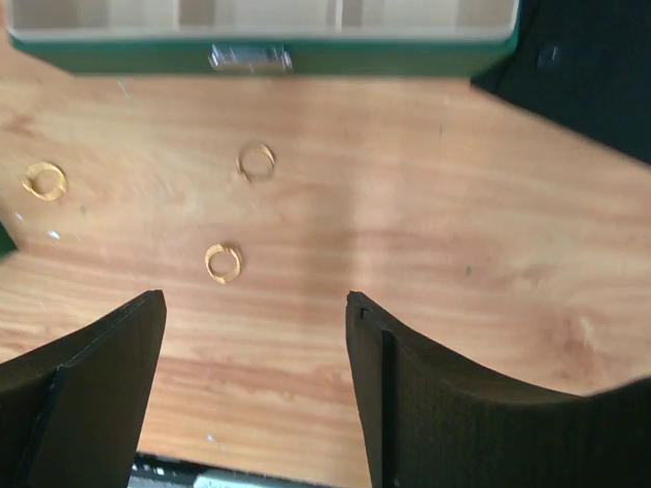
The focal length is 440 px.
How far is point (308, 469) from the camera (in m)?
0.28
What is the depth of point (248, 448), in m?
0.28
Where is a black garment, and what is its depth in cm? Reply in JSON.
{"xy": [606, 71], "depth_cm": 23.0}
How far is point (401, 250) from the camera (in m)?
0.26
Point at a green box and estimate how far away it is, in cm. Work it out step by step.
Location: (442, 38)
Opposite edges: (10, 38), (516, 38)
Size in the image = 516 − 10 = 506 px
Real size ≈ 22.2 cm
Distance = focal length × real size ÷ size in the image = 440 × 22.2 ÷ 506 = 19.3 cm
